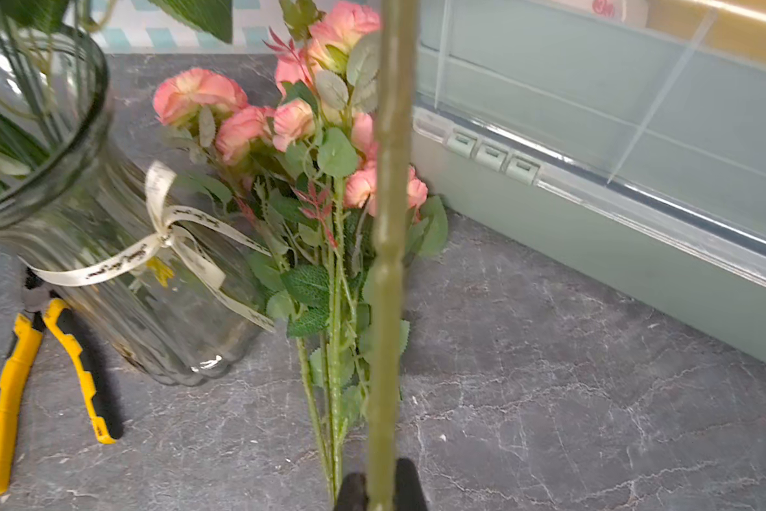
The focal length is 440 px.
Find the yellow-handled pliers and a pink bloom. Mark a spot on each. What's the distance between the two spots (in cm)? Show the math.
Yellow-handled pliers: at (48, 313), depth ≈ 34.6 cm
Pink bloom: at (195, 88), depth ≈ 36.3 cm
Difference in the image plane ≈ 20.5 cm
Depth difference = 36.3 − 34.6 = 1.7 cm
Straight-line distance = √(difference in the image plane² + depth difference²) = √(20.5² + 1.7²) = 20.6 cm
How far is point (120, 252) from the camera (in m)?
0.21
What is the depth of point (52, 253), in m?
0.19
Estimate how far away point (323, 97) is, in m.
0.30
